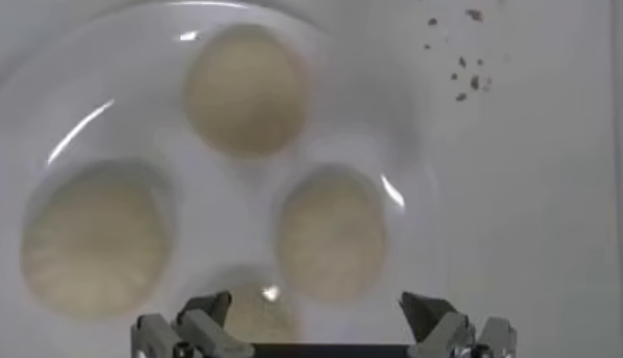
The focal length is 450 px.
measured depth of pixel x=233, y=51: 29.5 cm.
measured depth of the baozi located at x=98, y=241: 27.8 cm.
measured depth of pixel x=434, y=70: 35.5 cm.
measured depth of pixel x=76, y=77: 26.5 cm.
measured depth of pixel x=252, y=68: 30.0 cm.
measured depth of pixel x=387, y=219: 33.2 cm.
